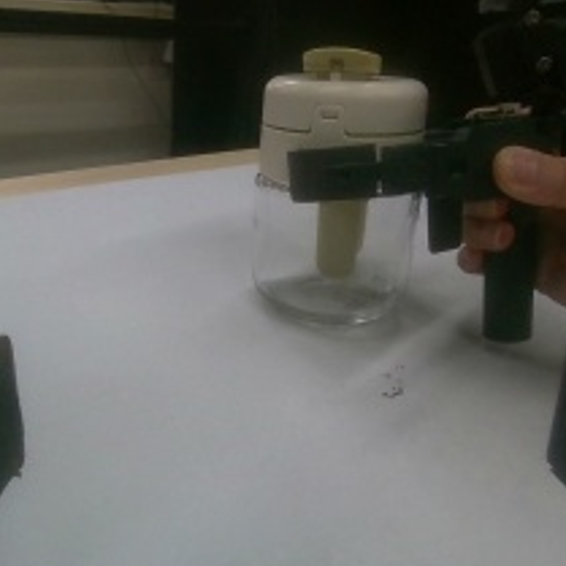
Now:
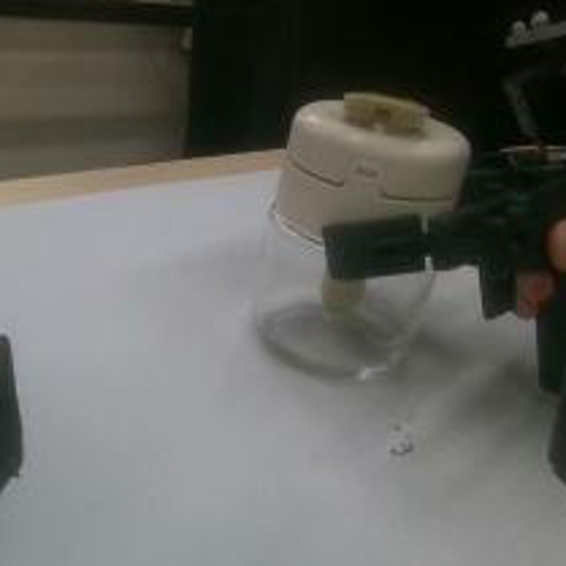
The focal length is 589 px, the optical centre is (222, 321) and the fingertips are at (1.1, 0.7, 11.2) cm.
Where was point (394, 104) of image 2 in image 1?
[345, 51]
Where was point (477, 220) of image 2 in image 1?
[423, 147]
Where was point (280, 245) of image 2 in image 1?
[269, 203]
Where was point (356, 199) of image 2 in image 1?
[322, 140]
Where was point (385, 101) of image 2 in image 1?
[338, 50]
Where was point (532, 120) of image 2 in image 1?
[491, 77]
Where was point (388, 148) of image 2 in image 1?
[346, 92]
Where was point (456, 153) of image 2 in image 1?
[410, 92]
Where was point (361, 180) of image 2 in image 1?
[325, 123]
